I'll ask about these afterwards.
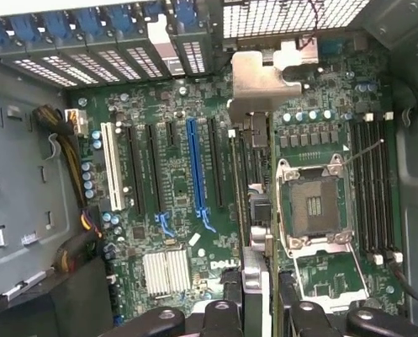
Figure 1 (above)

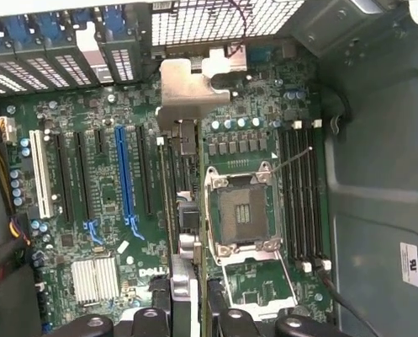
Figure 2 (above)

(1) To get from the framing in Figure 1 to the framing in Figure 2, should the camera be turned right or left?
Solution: right
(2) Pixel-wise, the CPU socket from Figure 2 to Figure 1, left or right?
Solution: right
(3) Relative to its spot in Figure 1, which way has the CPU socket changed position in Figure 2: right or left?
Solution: left
